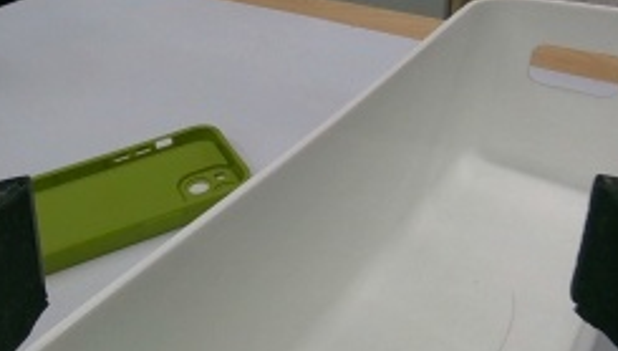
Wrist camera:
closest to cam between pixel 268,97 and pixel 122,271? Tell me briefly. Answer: pixel 122,271
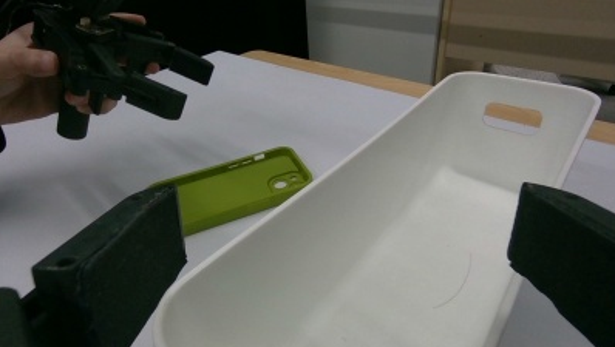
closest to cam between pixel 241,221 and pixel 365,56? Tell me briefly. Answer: pixel 241,221
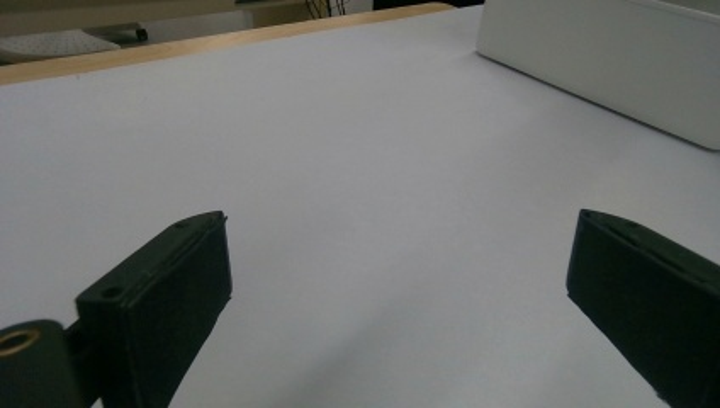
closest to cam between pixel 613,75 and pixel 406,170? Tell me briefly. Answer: pixel 406,170
